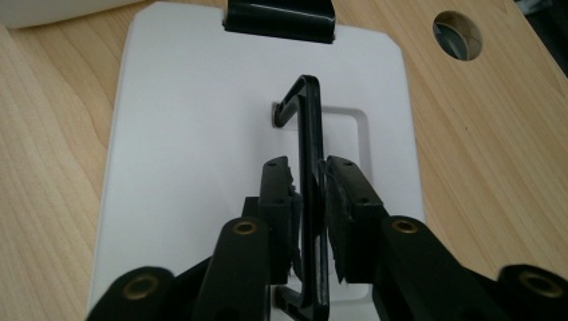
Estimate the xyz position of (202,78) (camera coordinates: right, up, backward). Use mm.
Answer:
(-46, 47, -167)

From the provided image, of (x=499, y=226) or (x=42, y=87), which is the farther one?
(x=499, y=226)

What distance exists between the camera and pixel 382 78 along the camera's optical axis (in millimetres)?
194

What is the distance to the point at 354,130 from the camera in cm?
18.6

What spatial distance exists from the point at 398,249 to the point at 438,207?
0.17 m

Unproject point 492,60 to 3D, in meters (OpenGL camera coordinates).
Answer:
(0.186, 0.089, -0.258)

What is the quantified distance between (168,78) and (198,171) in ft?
0.18

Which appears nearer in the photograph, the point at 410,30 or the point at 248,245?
the point at 248,245

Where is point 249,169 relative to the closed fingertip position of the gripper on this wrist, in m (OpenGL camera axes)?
(-0.027, 0.002, -0.049)

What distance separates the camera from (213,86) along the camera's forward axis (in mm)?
167

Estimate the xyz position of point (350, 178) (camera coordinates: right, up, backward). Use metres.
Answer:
(0.020, -0.006, -0.088)

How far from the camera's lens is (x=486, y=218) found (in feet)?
0.72

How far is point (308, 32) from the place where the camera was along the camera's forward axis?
0.606ft

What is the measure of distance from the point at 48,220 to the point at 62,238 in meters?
0.01

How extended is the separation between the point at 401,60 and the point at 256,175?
5.11 inches

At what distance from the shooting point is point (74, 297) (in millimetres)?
151

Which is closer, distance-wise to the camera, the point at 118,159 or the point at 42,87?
the point at 118,159

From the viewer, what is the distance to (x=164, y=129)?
0.16 m

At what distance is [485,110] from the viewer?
0.24 m

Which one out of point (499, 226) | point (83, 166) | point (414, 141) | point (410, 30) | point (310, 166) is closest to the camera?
point (310, 166)

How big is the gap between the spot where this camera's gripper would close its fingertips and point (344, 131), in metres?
0.08

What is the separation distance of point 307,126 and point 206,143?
0.07m

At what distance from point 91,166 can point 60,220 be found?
3.2cm

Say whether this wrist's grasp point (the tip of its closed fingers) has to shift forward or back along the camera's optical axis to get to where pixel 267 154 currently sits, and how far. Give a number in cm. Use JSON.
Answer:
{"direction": "forward", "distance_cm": 5.3}

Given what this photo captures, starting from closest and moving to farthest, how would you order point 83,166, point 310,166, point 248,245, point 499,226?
point 248,245, point 310,166, point 83,166, point 499,226

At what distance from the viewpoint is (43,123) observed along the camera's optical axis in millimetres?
166

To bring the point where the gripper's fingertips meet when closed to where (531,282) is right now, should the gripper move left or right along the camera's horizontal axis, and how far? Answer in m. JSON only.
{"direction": "right", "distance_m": 0.040}
